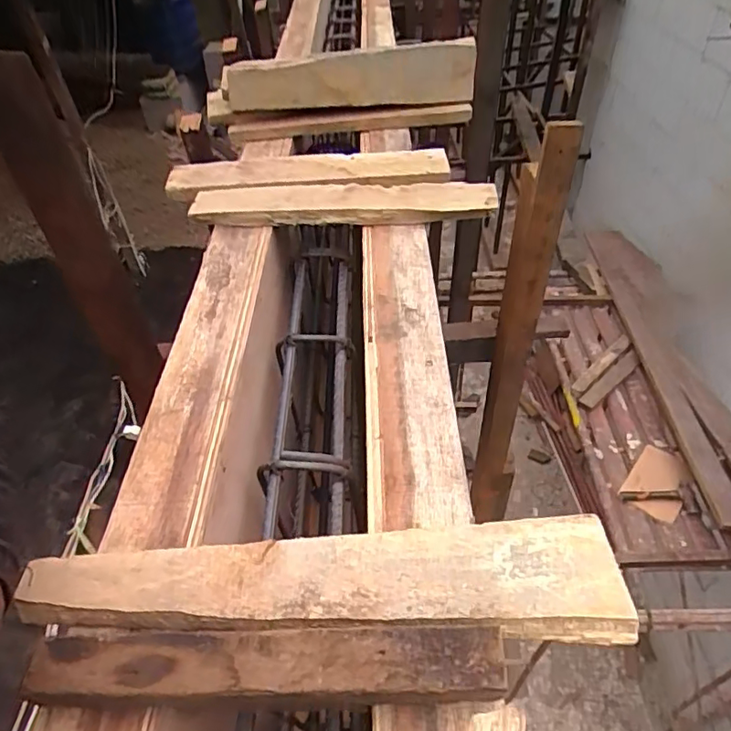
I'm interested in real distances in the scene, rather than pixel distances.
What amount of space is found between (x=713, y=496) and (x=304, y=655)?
1951 mm

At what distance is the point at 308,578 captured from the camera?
313 mm

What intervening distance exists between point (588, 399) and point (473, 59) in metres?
1.706

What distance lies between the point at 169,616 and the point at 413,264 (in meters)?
0.375

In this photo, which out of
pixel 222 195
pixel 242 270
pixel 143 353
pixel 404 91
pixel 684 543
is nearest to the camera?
pixel 242 270

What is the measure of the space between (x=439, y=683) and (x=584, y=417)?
2140 millimetres

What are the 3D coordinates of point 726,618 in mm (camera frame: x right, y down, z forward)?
(1104, 772, 1656)

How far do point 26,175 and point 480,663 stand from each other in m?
0.770

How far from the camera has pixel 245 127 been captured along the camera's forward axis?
2.458ft

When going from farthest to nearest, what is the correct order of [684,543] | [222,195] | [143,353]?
1. [684,543]
2. [143,353]
3. [222,195]

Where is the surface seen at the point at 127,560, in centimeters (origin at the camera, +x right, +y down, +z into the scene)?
(-14.3, 11.7, 32.5)

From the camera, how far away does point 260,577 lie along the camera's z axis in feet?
1.030

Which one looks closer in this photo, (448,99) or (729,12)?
(448,99)

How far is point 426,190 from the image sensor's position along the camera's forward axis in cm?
60.5

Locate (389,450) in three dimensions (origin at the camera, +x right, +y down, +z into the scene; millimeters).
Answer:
(18, 61, 394)

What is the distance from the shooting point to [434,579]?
1.013 ft

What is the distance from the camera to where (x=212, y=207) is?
2.063 ft

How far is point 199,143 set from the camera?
1317 millimetres

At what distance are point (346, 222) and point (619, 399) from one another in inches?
76.37

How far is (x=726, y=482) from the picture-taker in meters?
1.790

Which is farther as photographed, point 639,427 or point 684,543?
point 639,427

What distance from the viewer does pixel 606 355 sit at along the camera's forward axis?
2.317 meters
